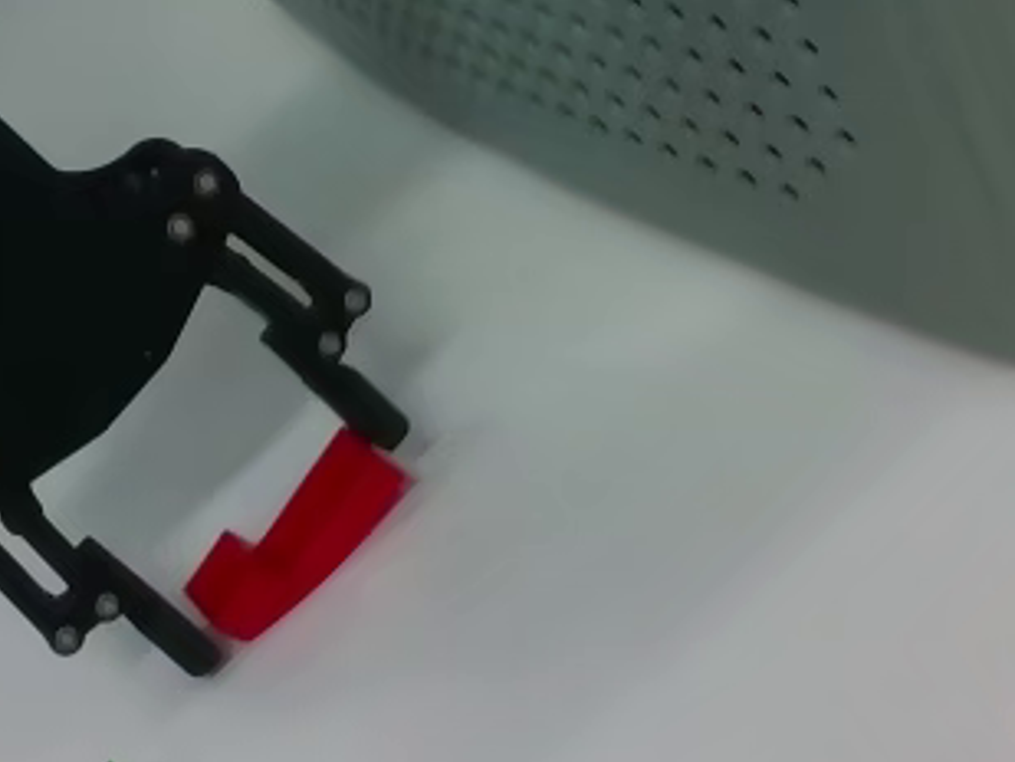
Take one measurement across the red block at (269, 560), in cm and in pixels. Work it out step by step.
Real span ~ 5.0 cm
Edges: (204, 621), (386, 455)
Apparent span = sqrt((386 - 204)**2 + (621 - 455)**2) = 246 px
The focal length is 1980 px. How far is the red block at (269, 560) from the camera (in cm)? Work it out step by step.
Distance = focal length * real span / apparent span = 1980 * 5.0 / 246 = 40.2 cm
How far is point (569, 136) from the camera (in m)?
0.44
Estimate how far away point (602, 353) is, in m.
0.42
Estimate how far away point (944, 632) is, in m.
0.33
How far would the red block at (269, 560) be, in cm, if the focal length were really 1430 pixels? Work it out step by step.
Distance = focal length * real span / apparent span = 1430 * 5.0 / 246 = 29.1 cm
